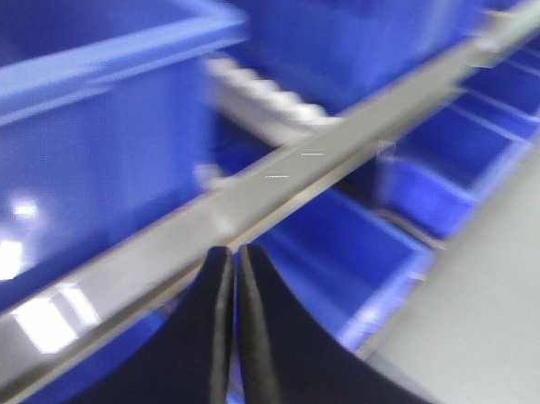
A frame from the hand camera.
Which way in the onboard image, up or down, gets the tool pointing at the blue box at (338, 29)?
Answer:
up
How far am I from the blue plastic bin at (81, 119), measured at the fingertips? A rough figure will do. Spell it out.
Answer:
seven inches
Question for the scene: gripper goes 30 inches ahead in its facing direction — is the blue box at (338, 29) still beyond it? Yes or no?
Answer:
no
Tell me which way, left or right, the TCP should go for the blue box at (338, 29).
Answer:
right
